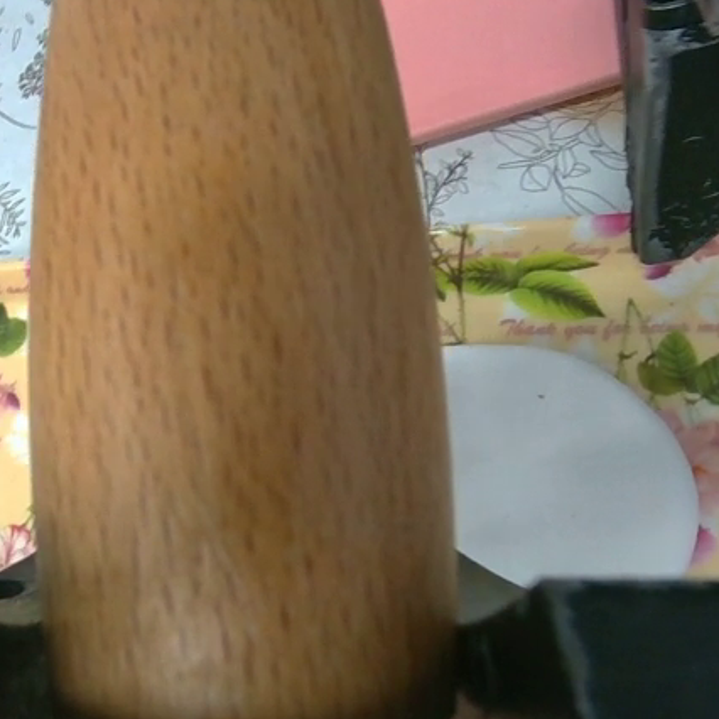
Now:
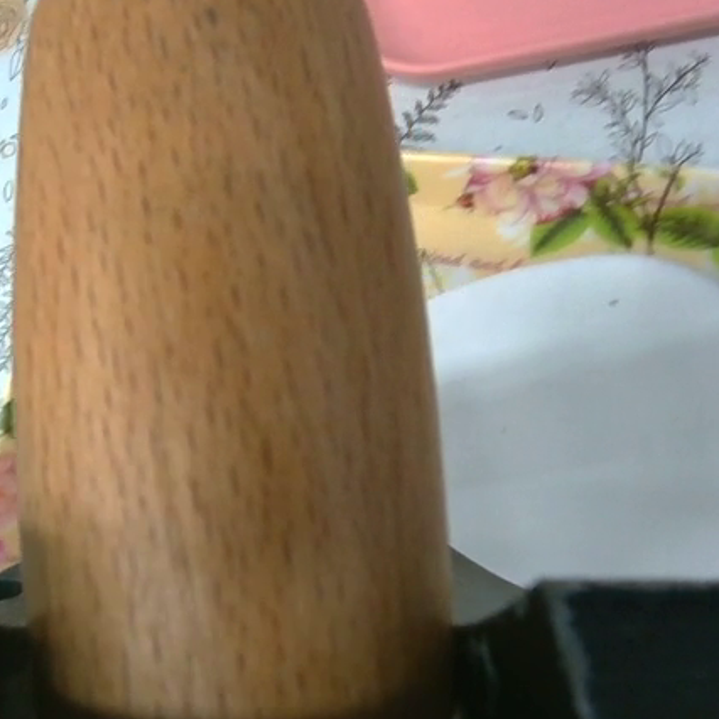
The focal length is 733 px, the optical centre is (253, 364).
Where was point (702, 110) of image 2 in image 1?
[474, 198]
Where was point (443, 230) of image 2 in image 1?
hidden
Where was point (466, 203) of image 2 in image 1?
hidden
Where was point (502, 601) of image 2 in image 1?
on the gripper
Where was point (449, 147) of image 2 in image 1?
hidden
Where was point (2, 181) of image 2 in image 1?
out of view
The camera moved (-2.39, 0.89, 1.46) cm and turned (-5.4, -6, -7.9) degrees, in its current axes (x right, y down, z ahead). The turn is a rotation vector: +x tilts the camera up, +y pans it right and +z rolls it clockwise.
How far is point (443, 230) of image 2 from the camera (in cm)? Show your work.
In image 1: hidden, so can't triangulate
Depth by eye ≈ 21.4 cm
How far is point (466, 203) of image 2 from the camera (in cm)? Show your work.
In image 1: hidden, so can't triangulate
Depth by eye ≈ 21.0 cm
